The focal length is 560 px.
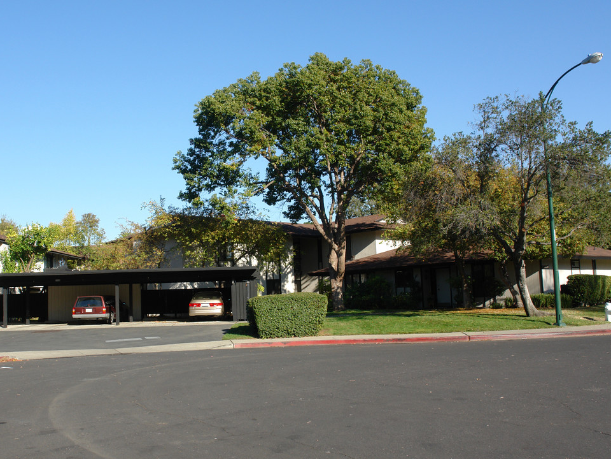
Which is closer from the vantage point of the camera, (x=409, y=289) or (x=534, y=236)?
(x=534, y=236)

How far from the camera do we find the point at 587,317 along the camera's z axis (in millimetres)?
23792

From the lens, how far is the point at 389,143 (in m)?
29.6

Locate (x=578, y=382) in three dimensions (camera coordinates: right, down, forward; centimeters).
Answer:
(463, 258, 949)

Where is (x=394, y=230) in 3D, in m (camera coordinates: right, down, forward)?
(5.18, 0.05, 32.53)

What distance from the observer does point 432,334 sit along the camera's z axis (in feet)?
63.0

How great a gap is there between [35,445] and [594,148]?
20.0 meters

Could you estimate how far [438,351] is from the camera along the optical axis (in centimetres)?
1457

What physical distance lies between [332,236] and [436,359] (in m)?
21.0

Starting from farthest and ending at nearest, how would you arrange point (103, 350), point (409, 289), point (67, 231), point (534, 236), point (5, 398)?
point (67, 231), point (409, 289), point (534, 236), point (103, 350), point (5, 398)

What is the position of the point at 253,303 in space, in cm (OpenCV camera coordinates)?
(-180, 257, 1953)

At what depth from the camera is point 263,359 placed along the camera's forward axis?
13889mm

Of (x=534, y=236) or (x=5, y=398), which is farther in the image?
(x=534, y=236)

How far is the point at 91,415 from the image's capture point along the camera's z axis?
7963mm

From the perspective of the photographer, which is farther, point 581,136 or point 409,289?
point 409,289

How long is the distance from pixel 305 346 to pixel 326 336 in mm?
1734

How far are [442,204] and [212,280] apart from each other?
1473cm

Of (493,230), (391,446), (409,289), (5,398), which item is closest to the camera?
(391,446)

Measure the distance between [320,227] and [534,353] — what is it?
20796 mm

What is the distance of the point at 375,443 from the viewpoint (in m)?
6.21

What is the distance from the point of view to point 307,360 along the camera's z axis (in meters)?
13.4

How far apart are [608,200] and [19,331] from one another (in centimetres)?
2573

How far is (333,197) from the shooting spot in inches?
1279
